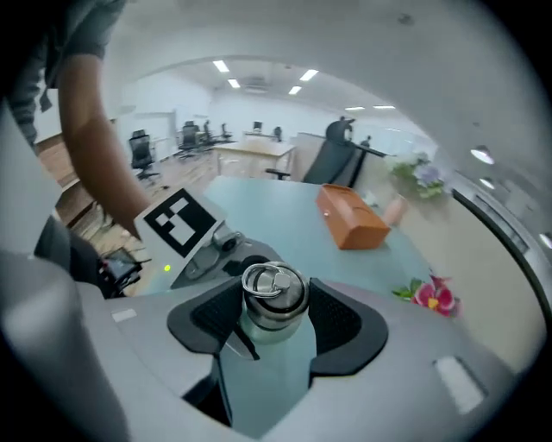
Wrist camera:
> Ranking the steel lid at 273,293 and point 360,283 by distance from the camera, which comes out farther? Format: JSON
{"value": "point 360,283"}
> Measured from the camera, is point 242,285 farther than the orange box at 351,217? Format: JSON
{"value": false}
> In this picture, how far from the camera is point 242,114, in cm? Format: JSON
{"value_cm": 403.9}
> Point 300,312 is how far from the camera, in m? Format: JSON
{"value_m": 0.092}
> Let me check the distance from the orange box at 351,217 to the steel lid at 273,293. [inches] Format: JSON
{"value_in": 11.7}
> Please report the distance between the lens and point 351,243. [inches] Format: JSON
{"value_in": 12.1}
